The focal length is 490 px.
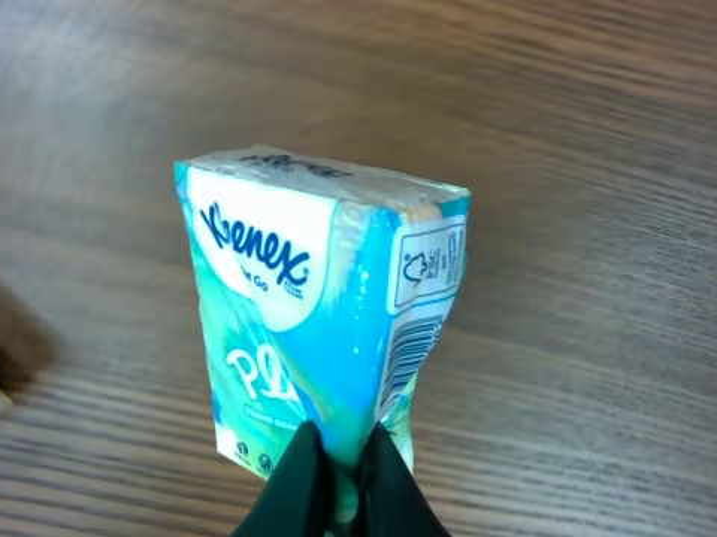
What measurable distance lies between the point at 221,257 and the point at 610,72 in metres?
0.125

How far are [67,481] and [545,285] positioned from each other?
18.4 cm

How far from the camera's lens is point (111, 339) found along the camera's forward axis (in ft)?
0.526

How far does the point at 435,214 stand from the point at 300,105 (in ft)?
0.271

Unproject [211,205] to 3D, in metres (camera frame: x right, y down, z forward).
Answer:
(-0.026, -0.011, 0.084)

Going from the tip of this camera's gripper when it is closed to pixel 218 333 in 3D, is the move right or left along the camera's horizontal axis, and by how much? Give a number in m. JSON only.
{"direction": "left", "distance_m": 0.024}

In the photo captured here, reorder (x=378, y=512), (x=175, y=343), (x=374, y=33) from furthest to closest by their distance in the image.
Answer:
1. (x=175, y=343)
2. (x=374, y=33)
3. (x=378, y=512)

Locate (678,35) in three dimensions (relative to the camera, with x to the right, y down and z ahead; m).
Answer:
(0.091, -0.067, 0.140)

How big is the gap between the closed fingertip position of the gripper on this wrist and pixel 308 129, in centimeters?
9.2

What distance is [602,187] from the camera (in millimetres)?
150

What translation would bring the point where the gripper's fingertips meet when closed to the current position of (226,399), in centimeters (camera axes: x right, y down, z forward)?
(-2.5, -0.7, 0.8)

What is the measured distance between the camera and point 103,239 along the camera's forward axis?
0.497 ft

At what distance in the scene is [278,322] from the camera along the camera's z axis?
0.084 m

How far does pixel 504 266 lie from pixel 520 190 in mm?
24

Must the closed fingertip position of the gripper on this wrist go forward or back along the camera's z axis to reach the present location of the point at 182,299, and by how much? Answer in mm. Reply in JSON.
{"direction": "forward", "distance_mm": 62}

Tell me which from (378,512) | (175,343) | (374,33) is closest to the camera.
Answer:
(378,512)

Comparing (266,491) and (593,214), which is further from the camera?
(593,214)

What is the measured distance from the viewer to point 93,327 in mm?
159

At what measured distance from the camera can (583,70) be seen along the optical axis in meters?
0.142

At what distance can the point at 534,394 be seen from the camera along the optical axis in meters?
0.168

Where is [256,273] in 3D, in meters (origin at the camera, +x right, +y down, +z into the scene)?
(-0.018, 0.001, 0.083)

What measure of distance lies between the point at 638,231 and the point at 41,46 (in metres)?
0.189

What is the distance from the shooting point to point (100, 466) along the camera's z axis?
17.3 centimetres

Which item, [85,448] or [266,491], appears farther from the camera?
[85,448]

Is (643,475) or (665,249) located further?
(643,475)

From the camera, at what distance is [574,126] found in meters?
0.145

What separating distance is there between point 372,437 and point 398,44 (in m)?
0.109
